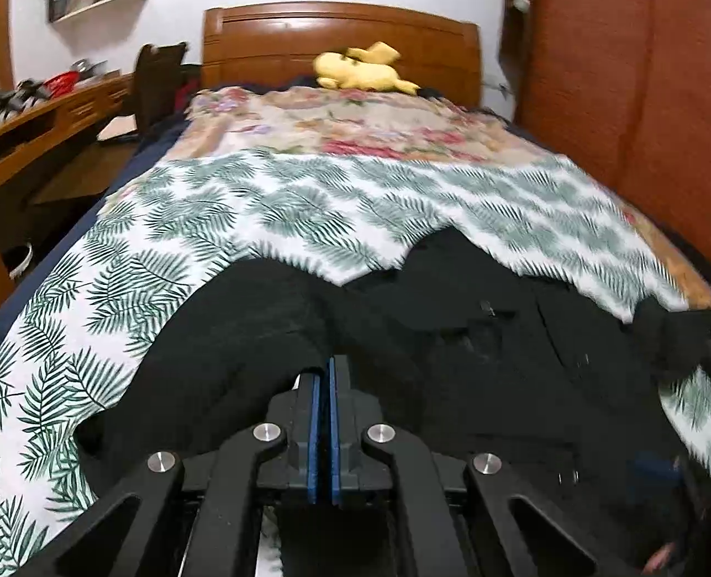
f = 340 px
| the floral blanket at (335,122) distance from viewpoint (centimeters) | 101.3 |
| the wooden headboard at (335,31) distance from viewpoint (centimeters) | 122.7 |
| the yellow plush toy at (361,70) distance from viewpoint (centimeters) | 121.3 |
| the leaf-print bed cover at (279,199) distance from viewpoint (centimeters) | 53.1 |
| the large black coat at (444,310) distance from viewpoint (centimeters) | 36.0 |
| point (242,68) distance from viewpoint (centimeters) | 124.6 |
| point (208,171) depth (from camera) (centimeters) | 62.1 |
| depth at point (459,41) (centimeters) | 132.2 |
